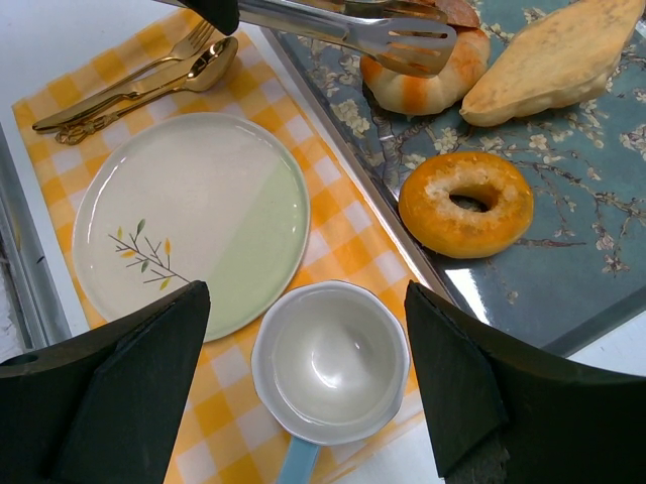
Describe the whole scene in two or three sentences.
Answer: A plate with a leafy sprig design, gold-coloured cutlery and a white pot-like vessel with a blue handle sit on a yellow and white checked cloth. Beside them, a dark floral tray holds several bread items, including a ring-shaped one, with metal tongs reaching in above. Two dark gripper fingers show at the bottom of the view.
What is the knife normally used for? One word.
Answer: Cutting
Along the viewing direction, how far away is the long pale pointed pastry located at (550, 61)? Reply in plain English.
Answer: Roughly 29.9 cm.
Estimate the depth separation of the white cup located at (330, 363) relative to pixel (200, 322). Reply in plain English.
Answer: It's 9.9 cm farther away.
Looking at this photo, is pixel (117, 216) farther from the camera than pixel (384, 396)? Write 1 for yes and 0 for no.
Answer: 1
For this image, determine the depth of pixel (154, 439). Reply in plain English.
Answer: 10.0 cm from the camera.
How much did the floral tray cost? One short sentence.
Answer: I can't tell its price from the photo.
